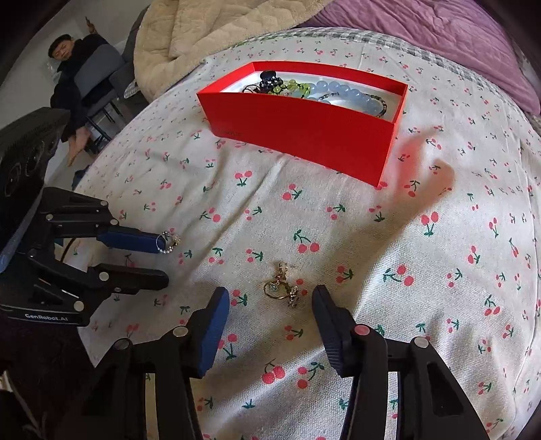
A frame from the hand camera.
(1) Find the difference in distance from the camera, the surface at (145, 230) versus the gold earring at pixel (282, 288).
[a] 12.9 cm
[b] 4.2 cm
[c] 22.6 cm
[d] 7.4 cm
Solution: b
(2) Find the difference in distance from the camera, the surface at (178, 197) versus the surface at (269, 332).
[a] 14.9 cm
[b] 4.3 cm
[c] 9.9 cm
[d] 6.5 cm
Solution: d
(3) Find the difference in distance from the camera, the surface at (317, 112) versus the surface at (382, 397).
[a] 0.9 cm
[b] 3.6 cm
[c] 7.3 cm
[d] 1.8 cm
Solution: c
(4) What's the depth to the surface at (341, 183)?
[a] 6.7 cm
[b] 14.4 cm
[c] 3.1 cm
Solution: b
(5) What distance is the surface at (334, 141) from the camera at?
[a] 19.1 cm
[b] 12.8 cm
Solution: b
